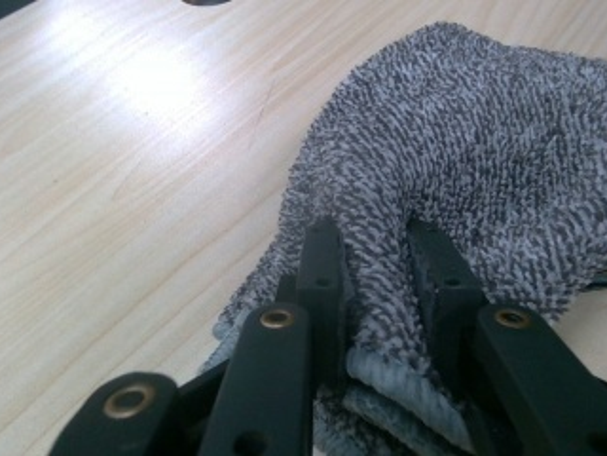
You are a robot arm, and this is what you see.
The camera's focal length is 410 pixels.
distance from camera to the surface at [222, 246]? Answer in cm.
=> 16.7
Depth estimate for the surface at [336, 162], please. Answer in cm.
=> 11.3
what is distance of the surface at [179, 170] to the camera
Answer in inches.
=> 7.5
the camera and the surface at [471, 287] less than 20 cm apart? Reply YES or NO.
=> YES
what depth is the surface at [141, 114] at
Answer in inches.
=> 8.3
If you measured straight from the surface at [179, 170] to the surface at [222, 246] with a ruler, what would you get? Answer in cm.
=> 4.7
